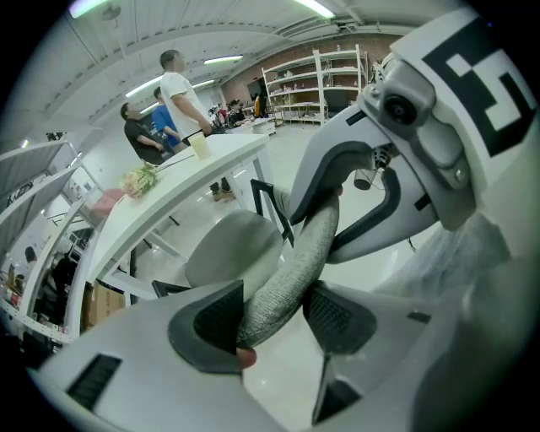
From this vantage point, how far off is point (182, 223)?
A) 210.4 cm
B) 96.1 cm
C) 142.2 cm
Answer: C) 142.2 cm
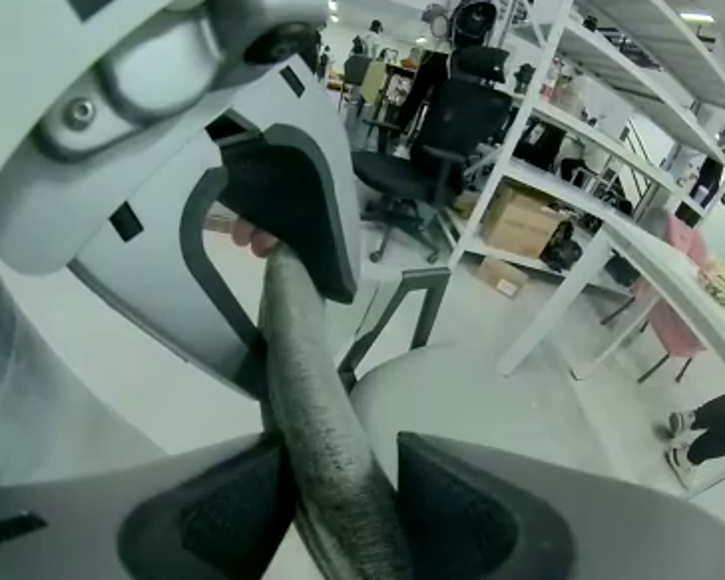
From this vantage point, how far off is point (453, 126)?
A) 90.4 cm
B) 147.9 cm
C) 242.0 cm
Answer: B) 147.9 cm
